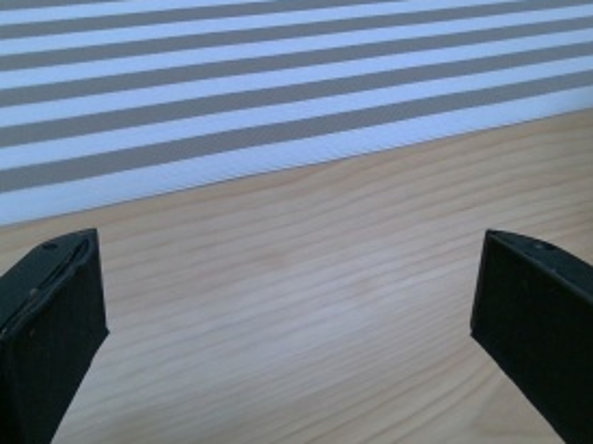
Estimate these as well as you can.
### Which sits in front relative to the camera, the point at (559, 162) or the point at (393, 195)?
The point at (393, 195).

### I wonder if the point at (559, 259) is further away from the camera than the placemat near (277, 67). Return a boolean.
False

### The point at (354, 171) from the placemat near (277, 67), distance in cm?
Approximately 7.0 cm.

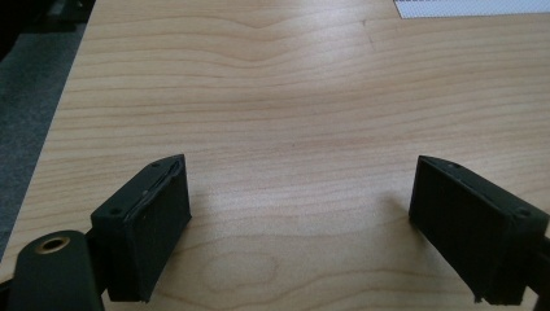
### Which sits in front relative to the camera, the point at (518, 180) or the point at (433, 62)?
The point at (518, 180).

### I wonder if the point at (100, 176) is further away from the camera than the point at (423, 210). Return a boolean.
True

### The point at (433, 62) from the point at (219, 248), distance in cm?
Approximately 13.2 cm.

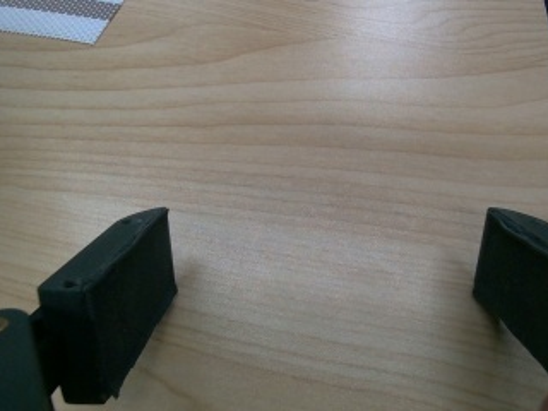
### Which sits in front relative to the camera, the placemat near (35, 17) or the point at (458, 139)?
The point at (458, 139).

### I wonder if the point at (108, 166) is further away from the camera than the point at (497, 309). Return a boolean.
True

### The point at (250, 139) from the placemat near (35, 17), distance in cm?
Approximately 11.3 cm.

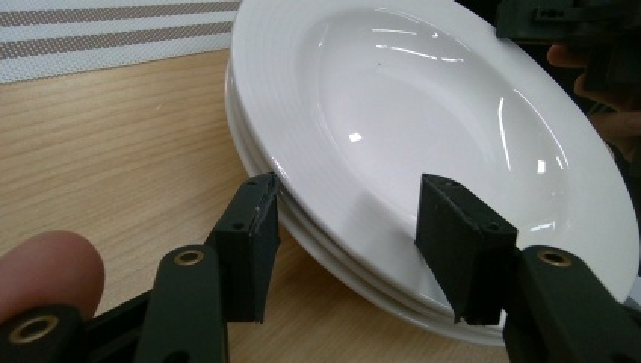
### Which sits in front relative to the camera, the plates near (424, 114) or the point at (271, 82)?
The point at (271, 82).

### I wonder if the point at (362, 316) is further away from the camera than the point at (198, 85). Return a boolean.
False

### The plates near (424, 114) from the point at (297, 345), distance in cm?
Approximately 14.0 cm.

